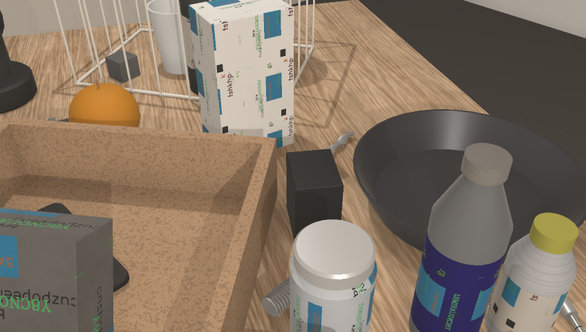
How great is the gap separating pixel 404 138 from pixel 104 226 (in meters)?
0.375

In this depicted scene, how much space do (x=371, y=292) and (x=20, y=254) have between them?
248mm

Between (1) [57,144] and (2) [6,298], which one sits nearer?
(2) [6,298]

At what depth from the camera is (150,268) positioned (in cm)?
50.3

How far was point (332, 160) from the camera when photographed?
523 mm

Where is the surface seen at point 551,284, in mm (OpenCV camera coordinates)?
(186, 86, 385)

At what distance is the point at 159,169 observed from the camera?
581 millimetres

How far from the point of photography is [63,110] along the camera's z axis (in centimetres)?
74.1

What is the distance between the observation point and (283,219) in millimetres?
562

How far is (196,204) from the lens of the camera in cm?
57.7

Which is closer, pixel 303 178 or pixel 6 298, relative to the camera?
pixel 6 298

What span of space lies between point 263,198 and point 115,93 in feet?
0.834

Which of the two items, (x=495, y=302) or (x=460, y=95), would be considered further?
(x=460, y=95)

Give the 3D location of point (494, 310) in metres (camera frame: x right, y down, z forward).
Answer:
(0.164, 0.118, 0.436)

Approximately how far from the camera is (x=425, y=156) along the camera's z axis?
64.7 centimetres

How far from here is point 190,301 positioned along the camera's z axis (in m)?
0.472

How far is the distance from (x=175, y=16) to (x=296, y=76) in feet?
0.645
